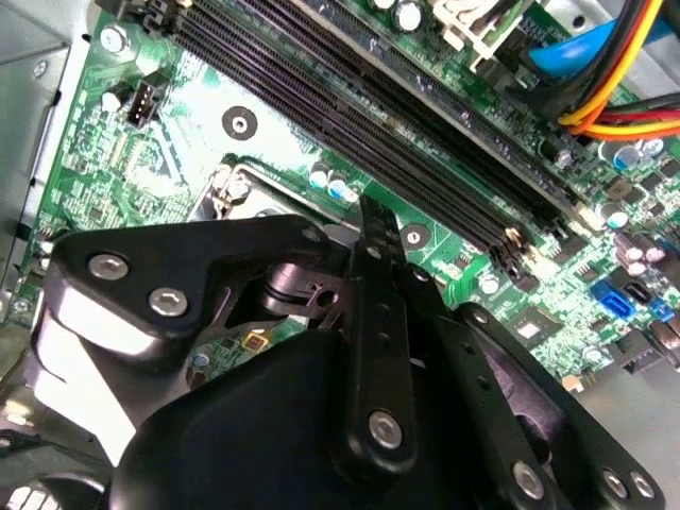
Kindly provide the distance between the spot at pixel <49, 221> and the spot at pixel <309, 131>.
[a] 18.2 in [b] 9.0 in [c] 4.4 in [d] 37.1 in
c
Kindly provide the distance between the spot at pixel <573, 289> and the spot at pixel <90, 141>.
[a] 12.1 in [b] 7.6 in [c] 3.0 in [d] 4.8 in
b
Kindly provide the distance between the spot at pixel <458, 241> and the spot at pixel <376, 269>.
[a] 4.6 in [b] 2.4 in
b
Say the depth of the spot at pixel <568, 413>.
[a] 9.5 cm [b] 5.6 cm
a
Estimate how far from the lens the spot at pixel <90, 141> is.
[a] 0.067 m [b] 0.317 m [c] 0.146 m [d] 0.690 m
c
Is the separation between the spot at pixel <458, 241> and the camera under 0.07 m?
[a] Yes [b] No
b
